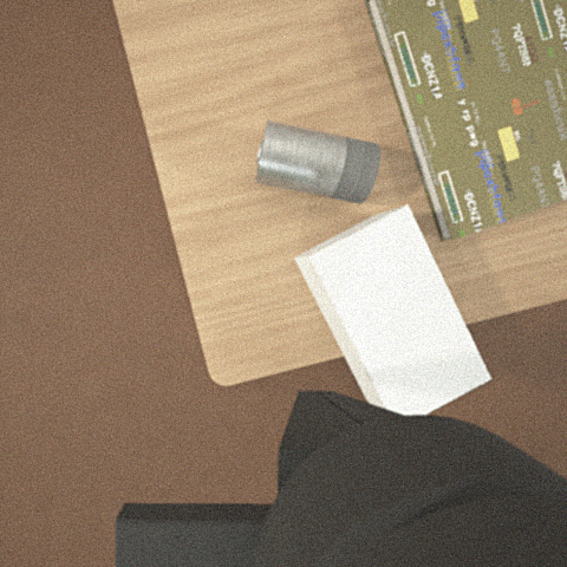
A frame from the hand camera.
up or down, gripper frame, gripper line to the book, how far
Use inches.
5.9 inches up

What's the camera depth reading for the book, in inches?
8.5 inches

from the fingertips, is the box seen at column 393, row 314 under 1 inch away
nope

What is the depth gap between the gripper fingertips and the battery, along the approach direction only, in inches?
1.4 inches

Which side of the fingers is the book on, and how far over, in inches?
4.8 inches right

